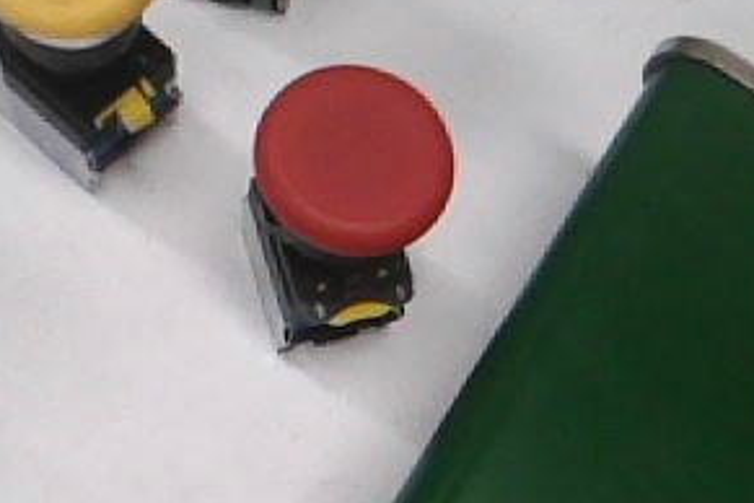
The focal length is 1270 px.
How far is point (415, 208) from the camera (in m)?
0.238
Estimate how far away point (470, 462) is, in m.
0.235
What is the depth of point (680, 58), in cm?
26.9
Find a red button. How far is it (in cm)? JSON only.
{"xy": [353, 151], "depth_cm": 23.9}
